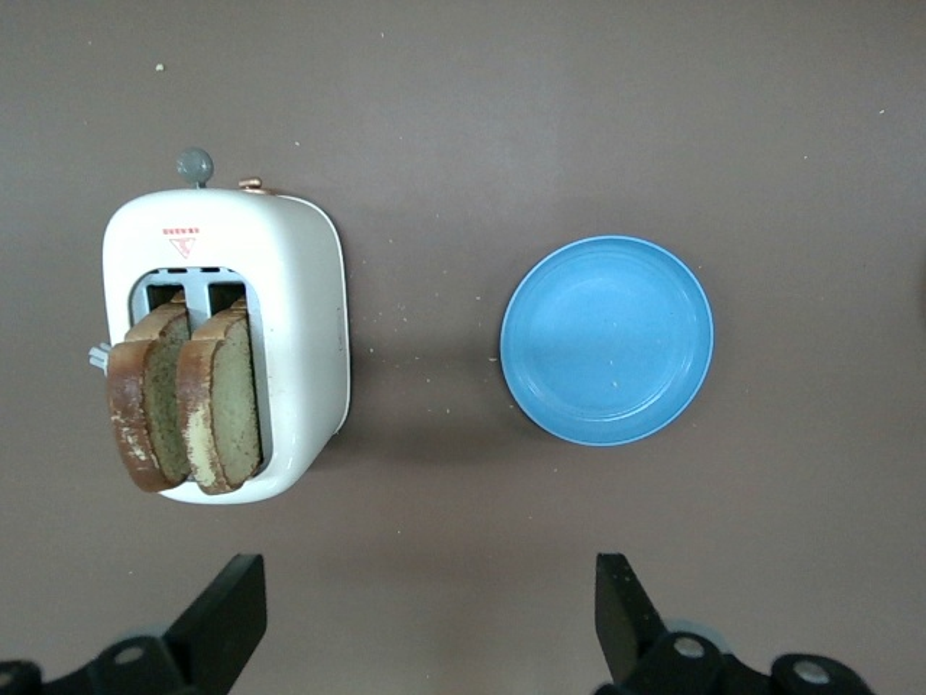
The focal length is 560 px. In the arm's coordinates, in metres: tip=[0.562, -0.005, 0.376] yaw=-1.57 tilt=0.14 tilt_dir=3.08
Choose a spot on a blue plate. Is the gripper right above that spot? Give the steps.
Blue plate: pixel (609, 326)
Where the gripper would land: (460, 326)
Error right in the picture: about 0.142 m
Error up in the picture: about -0.002 m
Picture right, in the arm's axes = (cos(yaw), sin(yaw)) = (cos(-1.57), sin(-1.57)) = (0.001, -1.000)
Picture up, in the arm's axes = (-sin(yaw), cos(yaw)) = (1.000, 0.001)
Move = error right * picture right + error up * picture up = 0.142 * (0.001, -1.000) + (-0.002) * (1.000, 0.001) = (-0.002, -0.142) m
New position = tip + move = (0.562, -0.005) + (-0.002, -0.142) = (0.560, -0.147) m
Length of the move = sqrt((-0.002)^2 + (-0.142)^2) = 0.142 m
Lined up (within 0.02 m)? 0.142 >= 0.02, so no
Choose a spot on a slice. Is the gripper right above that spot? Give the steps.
Slice: pixel (142, 362)
Where the gripper would land: (460, 326)
Error right in the picture: about -0.178 m
Error up in the picture: about 0.024 m (as if seen from straight overhead; perspective puts the point's pixel below the landing spot)
Picture right, in the arm's axes = (cos(yaw), sin(yaw)) = (cos(-1.57), sin(-1.57)) = (0.001, -1.000)
Picture up, in the arm's axes = (-sin(yaw), cos(yaw)) = (1.000, 0.001)
Move = error right * picture right + error up * picture up = -0.178 * (0.001, -1.000) + 0.024 * (1.000, 0.001) = (0.024, 0.178) m
New position = tip + move = (0.562, -0.005) + (0.024, 0.178) = (0.586, 0.173) m
Length of the move = sqrt(0.024^2 + 0.178^2) = 0.180 m
Lined up (within 0.02 m)? 0.180 >= 0.02, so no
